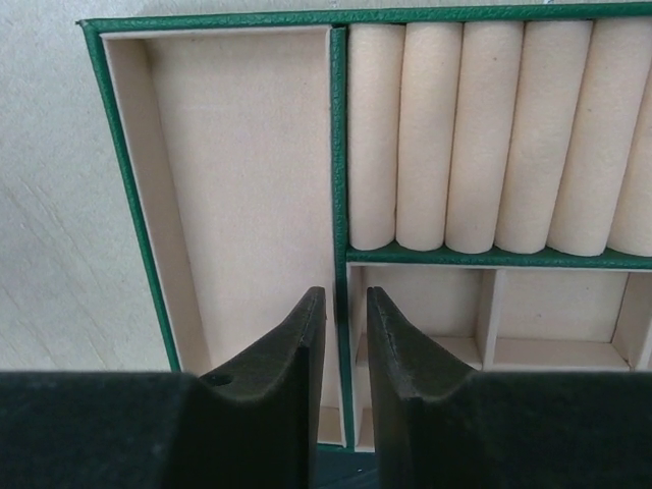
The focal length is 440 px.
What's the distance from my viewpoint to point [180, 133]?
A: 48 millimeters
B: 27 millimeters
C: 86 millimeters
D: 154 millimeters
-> D: 154 millimeters
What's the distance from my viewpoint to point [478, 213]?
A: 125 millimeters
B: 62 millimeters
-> A: 125 millimeters
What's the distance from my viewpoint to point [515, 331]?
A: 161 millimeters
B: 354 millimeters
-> A: 161 millimeters
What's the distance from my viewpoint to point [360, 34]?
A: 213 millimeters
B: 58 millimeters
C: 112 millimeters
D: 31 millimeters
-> C: 112 millimeters
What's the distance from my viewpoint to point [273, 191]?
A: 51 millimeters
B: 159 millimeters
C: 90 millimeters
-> B: 159 millimeters
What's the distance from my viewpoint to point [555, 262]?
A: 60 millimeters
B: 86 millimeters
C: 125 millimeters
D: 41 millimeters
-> C: 125 millimeters
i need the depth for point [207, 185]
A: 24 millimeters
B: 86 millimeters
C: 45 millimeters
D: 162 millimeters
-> D: 162 millimeters
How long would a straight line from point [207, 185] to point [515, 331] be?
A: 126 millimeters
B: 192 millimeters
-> A: 126 millimeters
